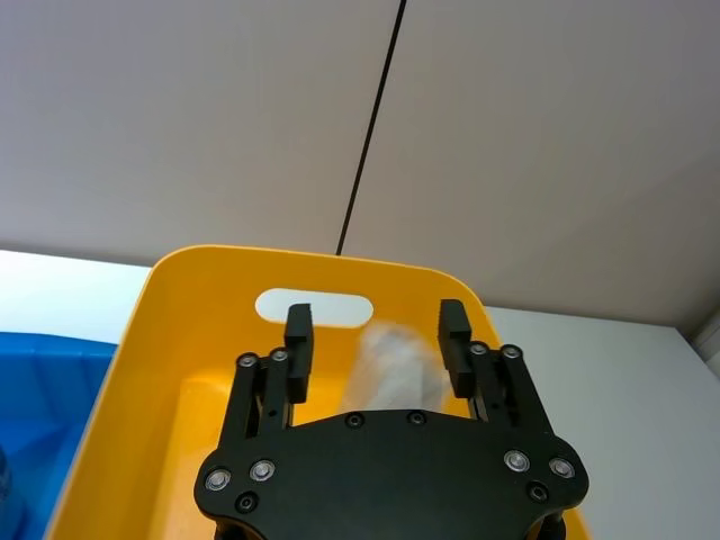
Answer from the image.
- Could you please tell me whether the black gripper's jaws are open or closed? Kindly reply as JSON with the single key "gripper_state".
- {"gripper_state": "open"}
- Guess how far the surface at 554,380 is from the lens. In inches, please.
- About 16.2 inches.
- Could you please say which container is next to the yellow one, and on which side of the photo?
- A blue container, on the left
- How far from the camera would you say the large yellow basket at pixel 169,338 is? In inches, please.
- About 10.2 inches.
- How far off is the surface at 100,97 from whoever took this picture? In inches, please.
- About 12.5 inches.
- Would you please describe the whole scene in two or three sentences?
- A black two-fingered gripper is held over a yellow plastic bin with a handle cutout, and a blurry whitish object can be seen between its fingers. Part of a blue container is visible at the left, and the bins are on a white surface. Behind them are plain pale panels with a thin dark line running between them.
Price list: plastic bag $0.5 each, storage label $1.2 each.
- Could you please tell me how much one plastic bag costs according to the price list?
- $0.5
